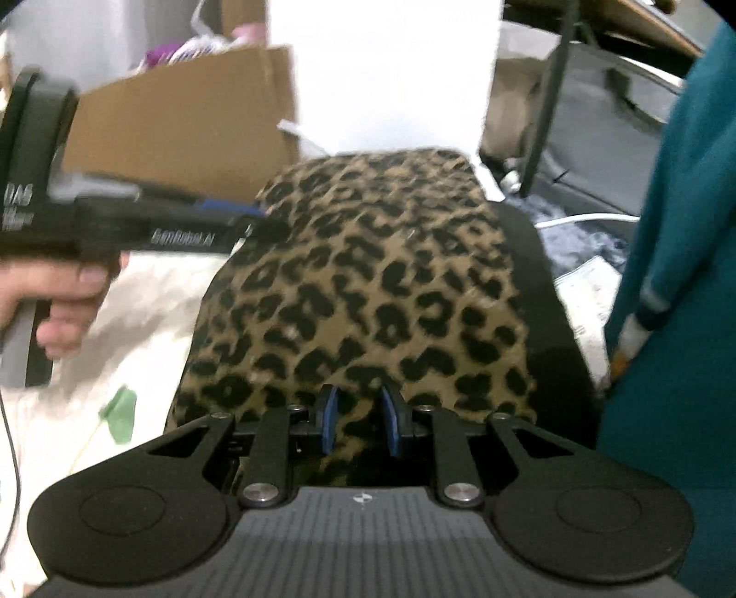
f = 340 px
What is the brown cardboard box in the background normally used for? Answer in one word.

Storage

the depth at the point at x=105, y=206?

Around 4.3 inches.

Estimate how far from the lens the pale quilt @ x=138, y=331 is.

It's 9.7 inches away.

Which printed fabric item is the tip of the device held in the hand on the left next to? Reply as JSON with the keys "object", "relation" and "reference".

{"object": "tip of the hand-held device", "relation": "next to", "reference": "leopard-print fabric item"}

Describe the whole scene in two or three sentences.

A black gripper at the bottom of the view faces a leopard-print fabric item in the middle of a cluttered indoor space. On the left, a hand holds another dark gripper-like device above a pale cloth with a green leaf print, with a cardboard box behind it. Teal fabric fills the right edge, and part of a table and a grey object can be seen in the background.

